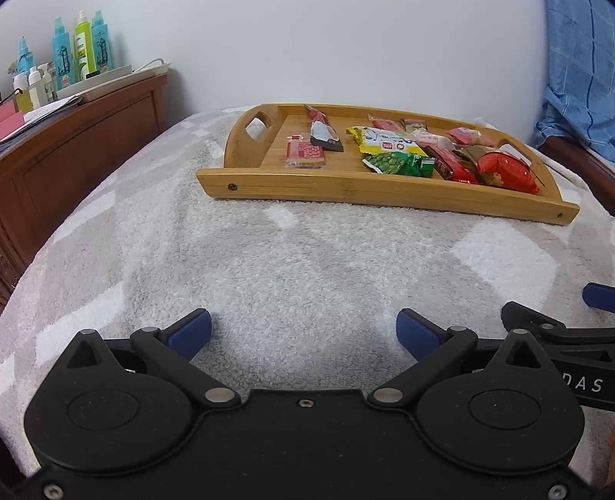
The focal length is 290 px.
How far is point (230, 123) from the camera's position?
424 millimetres

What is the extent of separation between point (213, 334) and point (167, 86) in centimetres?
68.8

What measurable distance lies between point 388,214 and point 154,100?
545 mm

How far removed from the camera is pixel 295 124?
1.219 feet

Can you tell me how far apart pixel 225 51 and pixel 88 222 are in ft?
1.67

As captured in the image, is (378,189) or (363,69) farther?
(363,69)

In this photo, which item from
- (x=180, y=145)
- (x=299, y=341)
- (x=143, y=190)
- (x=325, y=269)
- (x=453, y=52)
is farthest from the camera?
(x=453, y=52)

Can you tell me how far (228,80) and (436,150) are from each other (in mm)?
529

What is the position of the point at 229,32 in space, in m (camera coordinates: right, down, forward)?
(-0.172, -0.473, 0.503)

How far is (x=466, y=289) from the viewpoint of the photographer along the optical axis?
0.17 metres

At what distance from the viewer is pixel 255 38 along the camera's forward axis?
1.687 ft

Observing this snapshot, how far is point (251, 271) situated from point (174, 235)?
0.243 ft

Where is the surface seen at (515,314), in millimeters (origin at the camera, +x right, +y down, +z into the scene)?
(119, 41, 127)

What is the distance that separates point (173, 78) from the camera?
0.57 meters

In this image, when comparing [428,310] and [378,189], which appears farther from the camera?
[378,189]

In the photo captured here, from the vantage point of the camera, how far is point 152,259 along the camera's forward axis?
0.19 metres

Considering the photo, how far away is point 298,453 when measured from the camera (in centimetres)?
4.3

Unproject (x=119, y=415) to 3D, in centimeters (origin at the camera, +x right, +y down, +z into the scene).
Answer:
(-4.1, 3.8, 4.4)

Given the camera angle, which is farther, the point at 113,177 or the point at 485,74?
the point at 485,74

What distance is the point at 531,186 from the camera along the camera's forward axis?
22.3 centimetres

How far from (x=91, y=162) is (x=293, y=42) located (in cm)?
47.4

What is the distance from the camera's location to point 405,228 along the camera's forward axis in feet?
0.69

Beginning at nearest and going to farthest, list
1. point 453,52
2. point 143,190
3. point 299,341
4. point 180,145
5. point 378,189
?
1. point 299,341
2. point 378,189
3. point 143,190
4. point 180,145
5. point 453,52
